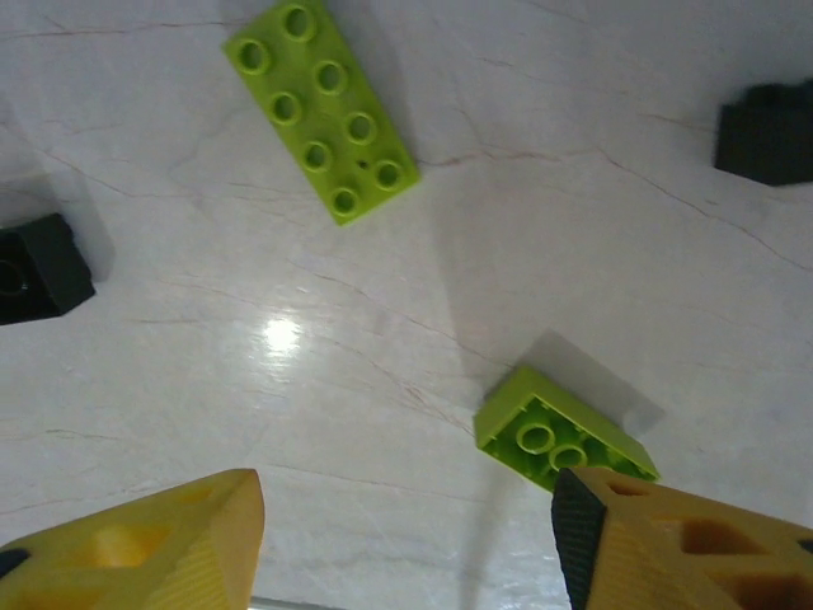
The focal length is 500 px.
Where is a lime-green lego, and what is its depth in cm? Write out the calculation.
Pixel: (295, 62)
Edges: (281, 136), (366, 81)
Span in the image = √((366 − 281)² + (136 − 81)²) = 101 px
True span ≈ 3.0 cm
Depth = focal length × true span ÷ span in the image = 500 × 3.0 ÷ 101 = 14.9 cm
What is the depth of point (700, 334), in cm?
18.4
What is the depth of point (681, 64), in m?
0.147
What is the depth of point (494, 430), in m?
0.178
